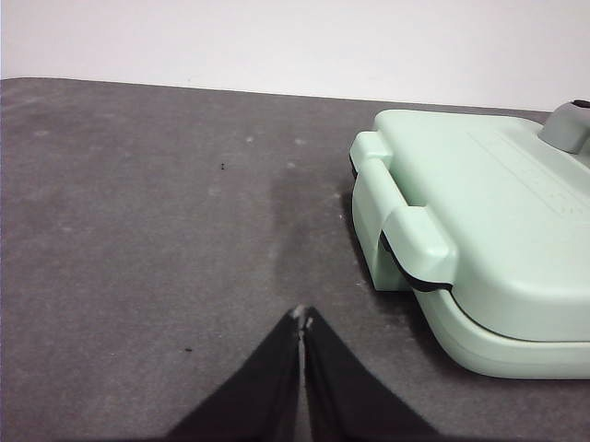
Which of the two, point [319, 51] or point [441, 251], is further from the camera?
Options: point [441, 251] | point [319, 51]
point [319, 51]
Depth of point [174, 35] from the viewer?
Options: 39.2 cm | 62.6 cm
62.6 cm
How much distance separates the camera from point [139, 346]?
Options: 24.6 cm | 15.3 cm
24.6 cm
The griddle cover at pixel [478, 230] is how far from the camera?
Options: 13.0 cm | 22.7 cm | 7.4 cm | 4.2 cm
22.7 cm
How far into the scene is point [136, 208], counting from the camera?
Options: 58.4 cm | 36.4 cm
36.4 cm
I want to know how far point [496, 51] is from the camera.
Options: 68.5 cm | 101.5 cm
68.5 cm
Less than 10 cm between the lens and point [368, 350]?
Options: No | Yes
No
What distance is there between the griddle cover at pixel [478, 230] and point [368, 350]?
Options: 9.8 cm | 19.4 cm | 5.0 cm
9.8 cm
